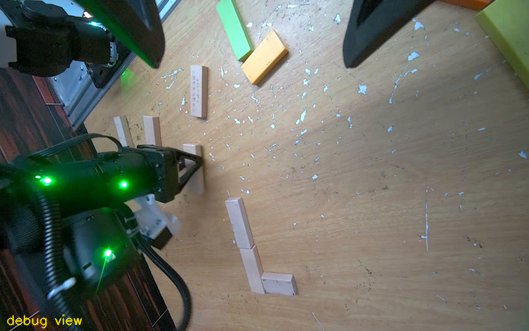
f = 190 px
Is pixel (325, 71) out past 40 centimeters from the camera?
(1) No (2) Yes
1
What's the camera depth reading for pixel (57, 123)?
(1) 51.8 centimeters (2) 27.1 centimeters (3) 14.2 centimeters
1
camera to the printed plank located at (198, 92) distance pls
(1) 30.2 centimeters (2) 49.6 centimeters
1
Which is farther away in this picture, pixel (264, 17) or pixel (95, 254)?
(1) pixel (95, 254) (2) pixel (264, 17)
2
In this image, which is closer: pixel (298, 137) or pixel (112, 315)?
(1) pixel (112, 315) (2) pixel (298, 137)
2
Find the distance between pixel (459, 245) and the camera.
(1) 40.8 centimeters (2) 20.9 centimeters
2
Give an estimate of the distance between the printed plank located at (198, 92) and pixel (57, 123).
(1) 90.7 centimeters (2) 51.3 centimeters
2
